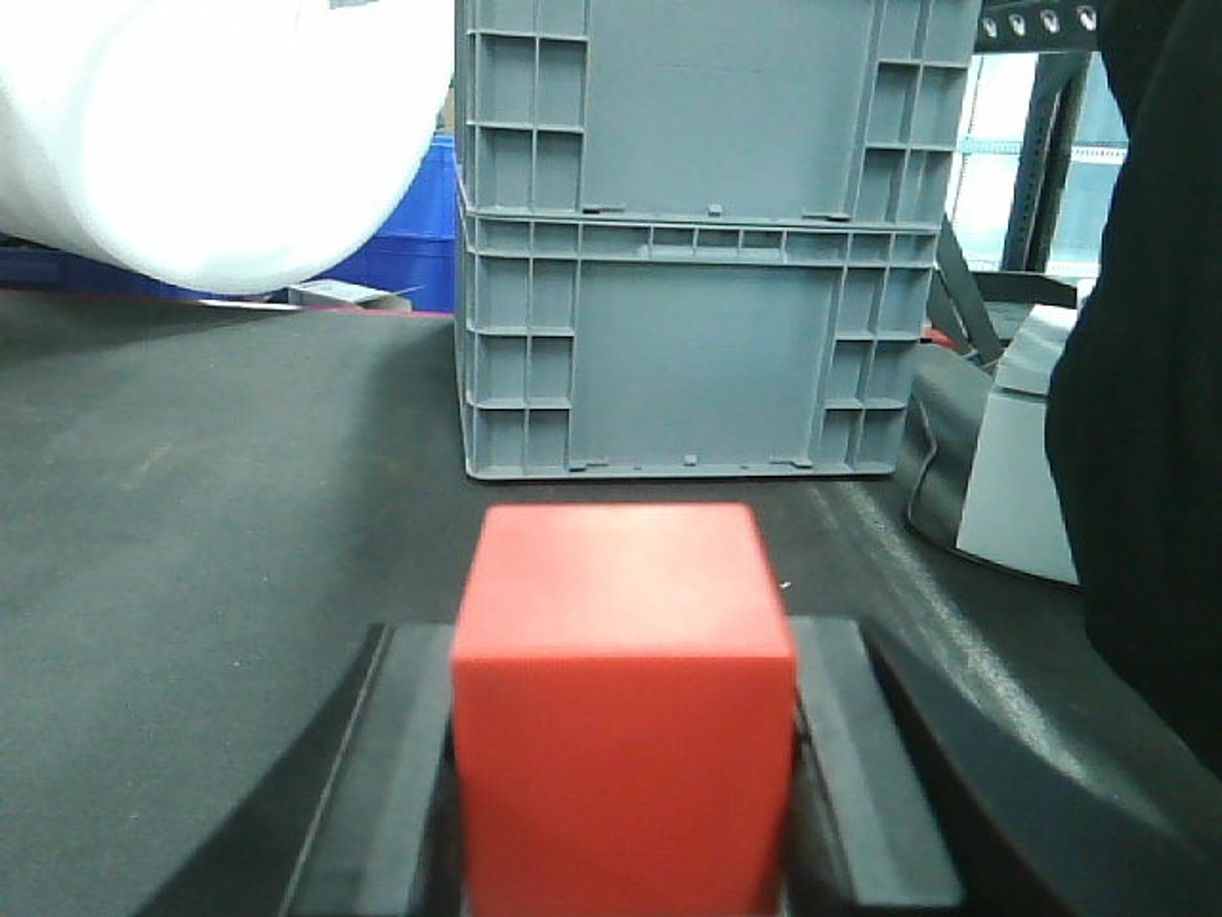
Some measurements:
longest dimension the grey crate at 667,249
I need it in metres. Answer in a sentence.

In real life, the grey crate at 667,249 is about 0.408 metres long.

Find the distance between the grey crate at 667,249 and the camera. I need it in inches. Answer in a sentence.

The camera is separated from the grey crate at 667,249 by 31.5 inches.

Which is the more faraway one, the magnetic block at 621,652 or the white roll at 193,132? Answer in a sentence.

Of the pair the magnetic block at 621,652 and the white roll at 193,132, the one farther out is the white roll.

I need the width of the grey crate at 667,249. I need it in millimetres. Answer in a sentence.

The real-world width of the grey crate at 667,249 is close to 227 millimetres.

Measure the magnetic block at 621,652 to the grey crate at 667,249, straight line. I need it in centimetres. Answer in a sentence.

The magnetic block at 621,652 and the grey crate at 667,249 are 73.8 centimetres apart.

